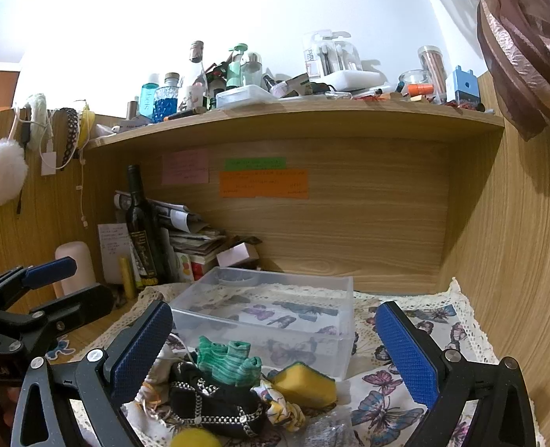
Question: Give me the range from the camera to the spot at pixel <390, 124>. (in mm) Format: JSON
Answer: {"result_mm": 321}

Question: In terms of distance from the camera, by what margin does the spot at pixel <275, 129> exceed the spot at pixel <285, 349>? (in mm) Format: JSON
Answer: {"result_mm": 131}

Question: What's the straight distance from the butterfly cloth at <389, 404> over to the spot at pixel <285, 349>? (in mm) Format: JSON
Answer: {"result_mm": 148}

Question: Is the butterfly cloth at <389, 404> nearer the camera than the spot at pixel <259, 243> is? Format: JSON
Answer: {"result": true}

Question: Does the spot at pixel <161, 396> lie farther from the camera than the spot at pixel <137, 131>? Format: JSON
Answer: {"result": false}

